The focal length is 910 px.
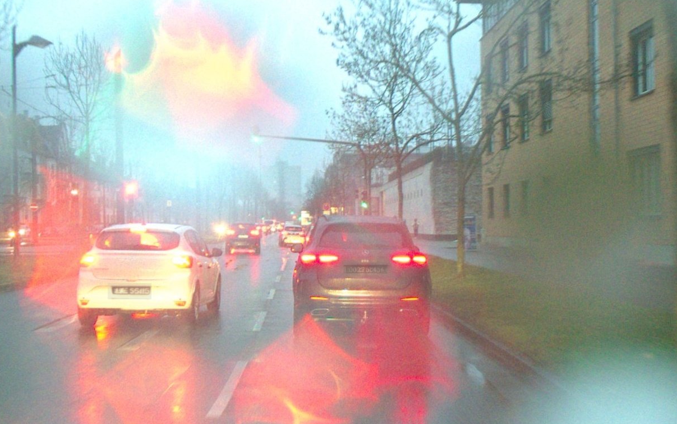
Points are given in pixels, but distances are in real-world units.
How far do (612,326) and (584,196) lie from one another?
72.7ft

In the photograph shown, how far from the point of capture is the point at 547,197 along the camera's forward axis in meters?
38.3

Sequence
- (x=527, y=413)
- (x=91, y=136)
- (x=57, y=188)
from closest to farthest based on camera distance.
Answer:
1. (x=527, y=413)
2. (x=91, y=136)
3. (x=57, y=188)

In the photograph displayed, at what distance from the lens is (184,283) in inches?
512

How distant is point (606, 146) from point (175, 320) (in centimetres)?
2103

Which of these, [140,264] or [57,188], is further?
[57,188]

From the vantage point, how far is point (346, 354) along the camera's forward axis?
11238 mm

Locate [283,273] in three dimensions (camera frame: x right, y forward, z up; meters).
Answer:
(-0.68, 11.35, -0.73)

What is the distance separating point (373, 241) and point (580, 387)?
3945mm

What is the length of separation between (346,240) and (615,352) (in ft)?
12.1

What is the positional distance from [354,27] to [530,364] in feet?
48.5

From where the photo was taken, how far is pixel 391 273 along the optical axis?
1129 cm

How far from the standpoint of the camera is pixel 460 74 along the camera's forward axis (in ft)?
74.1

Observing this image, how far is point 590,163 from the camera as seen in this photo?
32.0 m

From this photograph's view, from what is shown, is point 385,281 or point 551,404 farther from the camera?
point 385,281

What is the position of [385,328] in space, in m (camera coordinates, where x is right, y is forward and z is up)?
(0.58, 11.31, -1.38)

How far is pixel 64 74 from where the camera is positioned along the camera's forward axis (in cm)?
3507

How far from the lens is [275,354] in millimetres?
11156

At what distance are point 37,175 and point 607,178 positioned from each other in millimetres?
49962

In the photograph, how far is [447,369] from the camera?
1119cm

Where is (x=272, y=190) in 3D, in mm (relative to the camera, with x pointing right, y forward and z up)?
(-817, 11295, 257)

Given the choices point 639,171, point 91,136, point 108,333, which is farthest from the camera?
point 91,136
